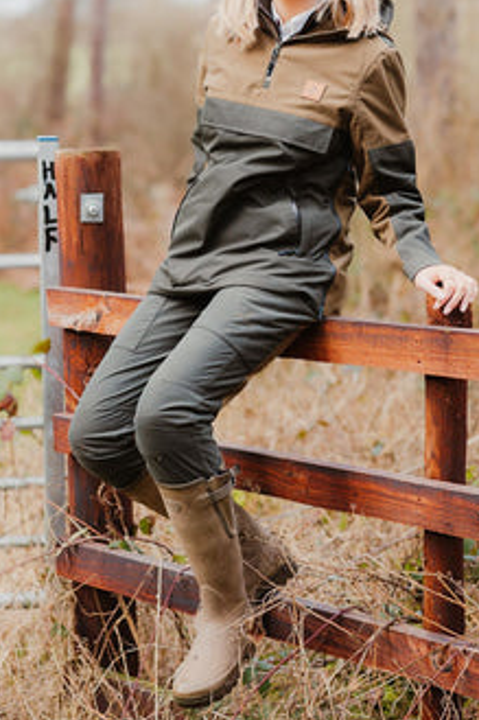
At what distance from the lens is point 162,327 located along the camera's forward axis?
9.34 ft

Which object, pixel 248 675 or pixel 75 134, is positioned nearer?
pixel 248 675

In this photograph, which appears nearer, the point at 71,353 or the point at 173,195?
the point at 71,353

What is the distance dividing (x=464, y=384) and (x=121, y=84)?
16298 millimetres

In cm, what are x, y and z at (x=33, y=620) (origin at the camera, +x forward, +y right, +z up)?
(350, -57, -72)

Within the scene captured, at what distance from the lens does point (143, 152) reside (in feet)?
43.1

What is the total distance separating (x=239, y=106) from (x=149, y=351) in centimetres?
60

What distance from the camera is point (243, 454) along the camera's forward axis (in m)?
2.97

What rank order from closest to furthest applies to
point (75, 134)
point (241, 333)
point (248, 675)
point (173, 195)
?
1. point (241, 333)
2. point (248, 675)
3. point (173, 195)
4. point (75, 134)

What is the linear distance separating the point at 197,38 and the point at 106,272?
1194cm

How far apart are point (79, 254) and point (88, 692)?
115 centimetres

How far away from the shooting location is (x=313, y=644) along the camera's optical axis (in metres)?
2.87

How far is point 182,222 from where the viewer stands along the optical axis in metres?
2.85

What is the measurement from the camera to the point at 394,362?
101 inches

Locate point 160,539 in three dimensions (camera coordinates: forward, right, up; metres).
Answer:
(3.77, -0.24, -0.54)

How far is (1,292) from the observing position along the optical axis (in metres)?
13.1

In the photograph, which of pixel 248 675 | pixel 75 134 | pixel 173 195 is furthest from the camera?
pixel 75 134

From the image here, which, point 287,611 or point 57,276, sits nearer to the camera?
point 287,611

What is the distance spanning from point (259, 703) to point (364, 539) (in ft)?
2.24

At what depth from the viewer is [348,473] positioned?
2.76m

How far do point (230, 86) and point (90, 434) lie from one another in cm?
87

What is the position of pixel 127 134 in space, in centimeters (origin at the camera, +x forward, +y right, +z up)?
(1476, -135, 272)

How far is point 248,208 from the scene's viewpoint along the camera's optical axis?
276cm
